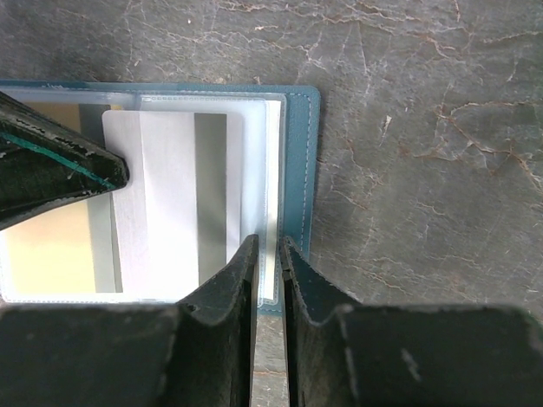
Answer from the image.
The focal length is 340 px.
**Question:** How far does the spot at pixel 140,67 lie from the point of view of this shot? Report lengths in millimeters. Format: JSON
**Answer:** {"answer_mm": 147}

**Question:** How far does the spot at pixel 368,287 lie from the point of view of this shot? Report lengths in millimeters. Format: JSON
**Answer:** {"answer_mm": 156}

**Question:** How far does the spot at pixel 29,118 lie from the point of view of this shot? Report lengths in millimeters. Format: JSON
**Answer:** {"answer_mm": 113}

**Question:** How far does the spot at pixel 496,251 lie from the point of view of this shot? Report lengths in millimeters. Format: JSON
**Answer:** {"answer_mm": 147}

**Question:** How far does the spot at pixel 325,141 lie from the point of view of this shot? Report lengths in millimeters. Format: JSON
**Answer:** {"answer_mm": 145}

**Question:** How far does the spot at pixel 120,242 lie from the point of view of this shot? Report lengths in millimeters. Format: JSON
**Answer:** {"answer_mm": 151}

